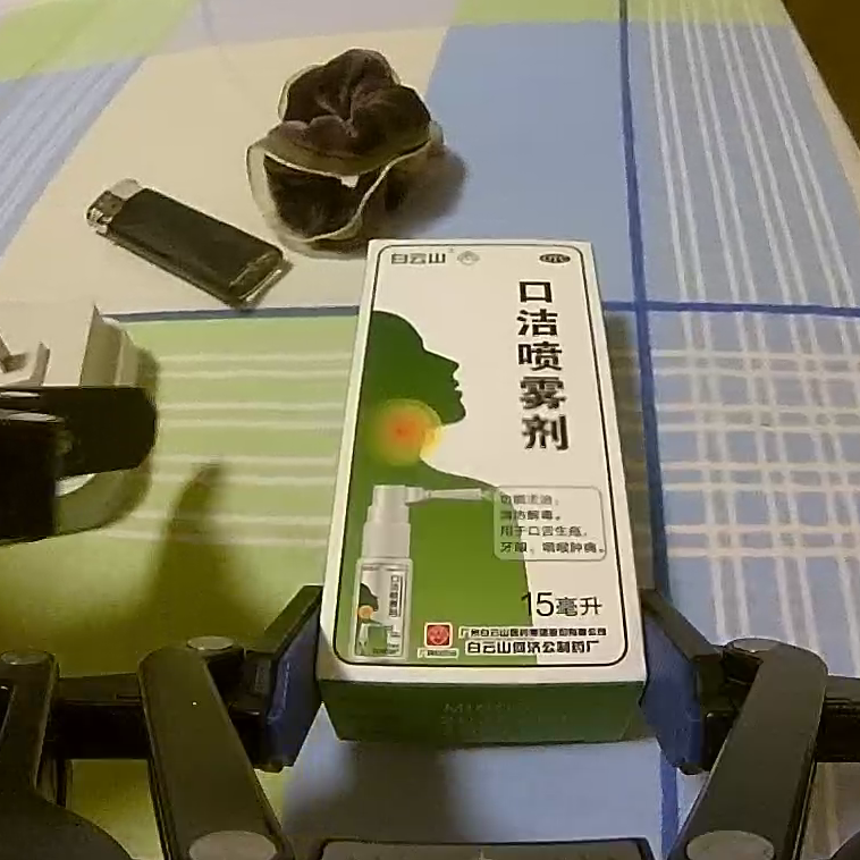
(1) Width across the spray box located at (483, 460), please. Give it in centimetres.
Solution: 4.9 cm
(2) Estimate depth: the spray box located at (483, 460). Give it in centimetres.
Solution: Approximately 14.6 cm.
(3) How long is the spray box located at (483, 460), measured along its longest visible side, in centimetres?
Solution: I'd guess 10.4 cm.
